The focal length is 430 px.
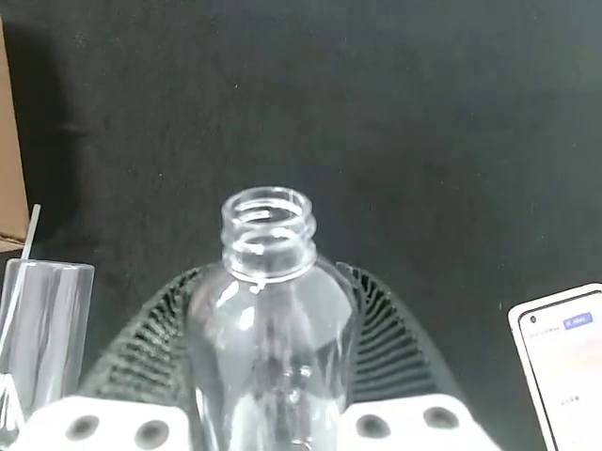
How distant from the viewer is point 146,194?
26.2 centimetres

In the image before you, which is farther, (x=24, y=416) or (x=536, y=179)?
(x=536, y=179)

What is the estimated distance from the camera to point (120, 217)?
25.8cm

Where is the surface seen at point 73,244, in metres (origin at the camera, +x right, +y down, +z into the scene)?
(-0.131, 0.015, 0.253)

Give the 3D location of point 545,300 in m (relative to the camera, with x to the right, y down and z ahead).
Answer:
(0.169, 0.055, 0.291)

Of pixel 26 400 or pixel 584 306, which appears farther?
pixel 584 306

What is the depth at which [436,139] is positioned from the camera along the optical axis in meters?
0.297

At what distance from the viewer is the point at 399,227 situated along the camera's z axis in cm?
28.6

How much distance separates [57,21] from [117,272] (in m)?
0.164

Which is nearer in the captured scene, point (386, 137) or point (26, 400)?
point (26, 400)

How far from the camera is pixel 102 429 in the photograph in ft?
0.240

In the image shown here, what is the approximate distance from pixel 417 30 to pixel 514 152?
0.110 m

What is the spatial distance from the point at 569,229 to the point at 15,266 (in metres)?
0.352

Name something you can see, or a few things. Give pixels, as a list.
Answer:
- cardboard box (10, 141)
- clear bottle (268, 226)

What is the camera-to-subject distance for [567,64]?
1.057 ft

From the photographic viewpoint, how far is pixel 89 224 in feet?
0.838

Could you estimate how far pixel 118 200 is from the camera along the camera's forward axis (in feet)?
0.851

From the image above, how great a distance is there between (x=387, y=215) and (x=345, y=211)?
0.029 metres
